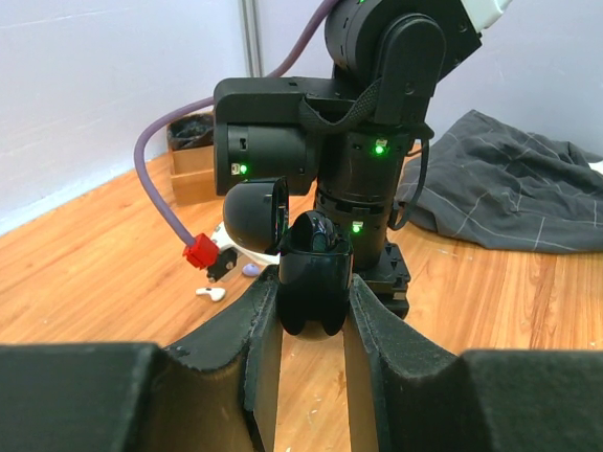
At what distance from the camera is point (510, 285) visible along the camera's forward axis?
0.43 meters

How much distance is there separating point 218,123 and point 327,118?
0.06 meters

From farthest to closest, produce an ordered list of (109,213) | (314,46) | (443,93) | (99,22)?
(314,46)
(443,93)
(99,22)
(109,213)

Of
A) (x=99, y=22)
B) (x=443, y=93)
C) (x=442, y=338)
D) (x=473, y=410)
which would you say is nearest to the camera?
(x=473, y=410)

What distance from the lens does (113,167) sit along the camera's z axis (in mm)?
721

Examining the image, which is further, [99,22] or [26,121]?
[99,22]

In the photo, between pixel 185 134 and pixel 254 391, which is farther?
pixel 185 134

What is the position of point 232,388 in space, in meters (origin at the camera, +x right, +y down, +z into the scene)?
(-0.010, 0.025, 0.062)

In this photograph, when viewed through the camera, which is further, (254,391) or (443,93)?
(443,93)

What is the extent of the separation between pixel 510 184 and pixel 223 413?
0.54m

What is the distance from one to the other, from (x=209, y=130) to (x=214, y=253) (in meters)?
0.45

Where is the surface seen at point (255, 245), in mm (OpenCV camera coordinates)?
(-12, 5, 107)

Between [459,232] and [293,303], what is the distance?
1.388 feet

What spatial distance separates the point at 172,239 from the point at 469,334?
0.37m

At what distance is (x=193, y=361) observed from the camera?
0.220 feet

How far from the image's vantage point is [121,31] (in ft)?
2.19

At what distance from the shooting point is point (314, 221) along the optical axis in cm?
11.5

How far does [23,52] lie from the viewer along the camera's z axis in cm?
55.8

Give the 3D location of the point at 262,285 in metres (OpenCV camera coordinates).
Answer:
(-0.012, 0.018, 0.124)

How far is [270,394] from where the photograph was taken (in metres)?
0.11

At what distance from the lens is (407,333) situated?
8.8 cm

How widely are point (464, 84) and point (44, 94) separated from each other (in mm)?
682

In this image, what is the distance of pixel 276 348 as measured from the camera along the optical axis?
0.12 metres
